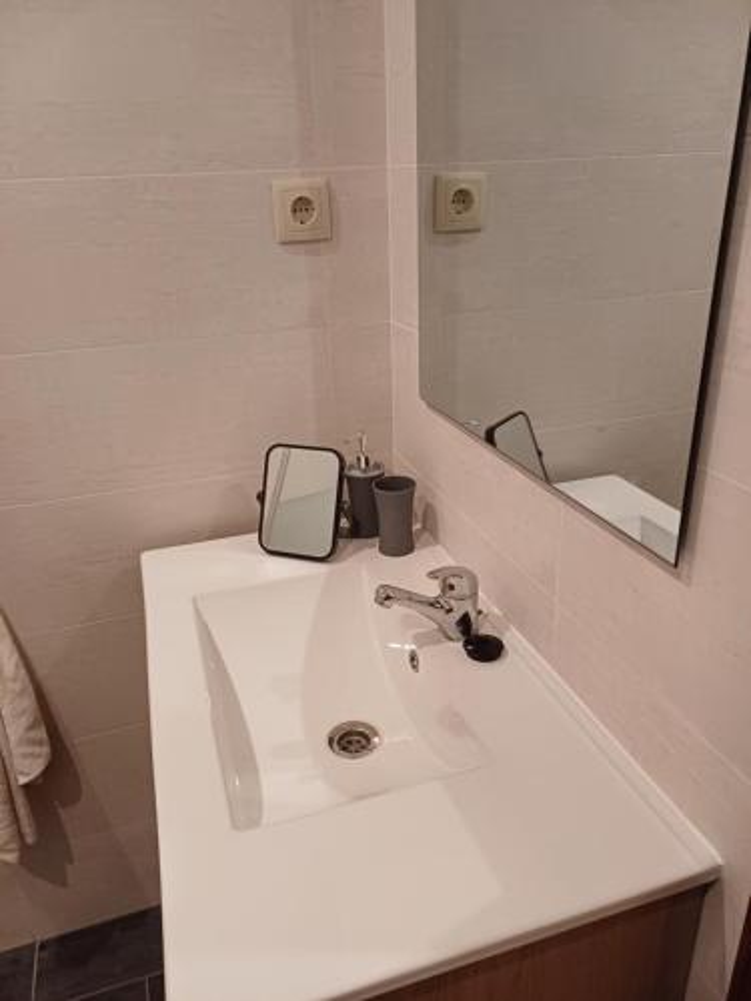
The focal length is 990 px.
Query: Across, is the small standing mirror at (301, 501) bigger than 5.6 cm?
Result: yes
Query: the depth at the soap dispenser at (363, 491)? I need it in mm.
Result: 1502 mm
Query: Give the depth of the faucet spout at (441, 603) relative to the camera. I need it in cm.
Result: 125.7 cm
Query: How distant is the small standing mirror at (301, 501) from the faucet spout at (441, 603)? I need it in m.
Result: 0.351 m
